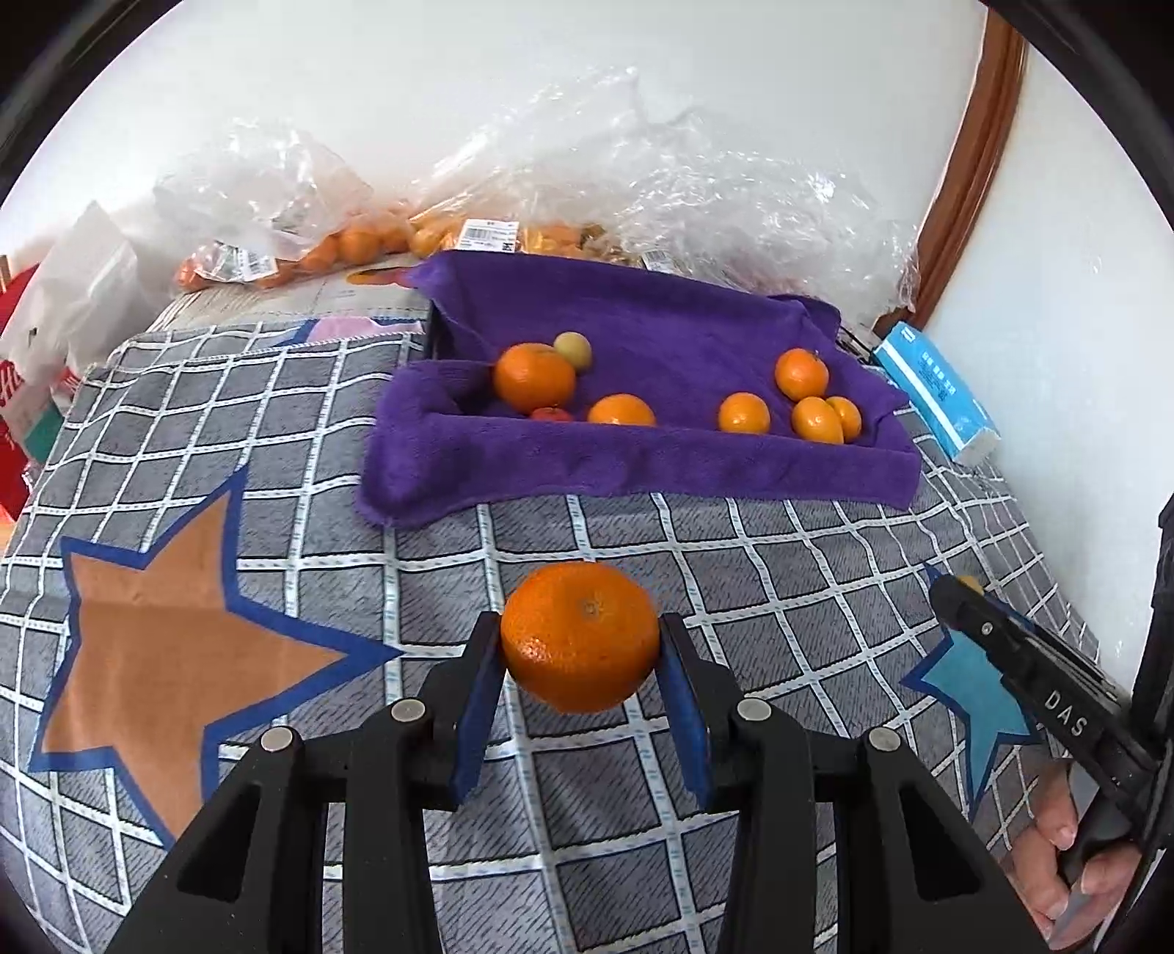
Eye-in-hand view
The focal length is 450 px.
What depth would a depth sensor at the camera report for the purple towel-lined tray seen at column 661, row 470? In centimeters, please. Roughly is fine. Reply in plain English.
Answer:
Close to 21 centimetres.
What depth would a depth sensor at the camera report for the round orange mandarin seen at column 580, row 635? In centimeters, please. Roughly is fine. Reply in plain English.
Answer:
Close to 10 centimetres.
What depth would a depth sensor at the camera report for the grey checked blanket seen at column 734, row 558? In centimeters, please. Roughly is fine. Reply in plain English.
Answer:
Close to 21 centimetres.
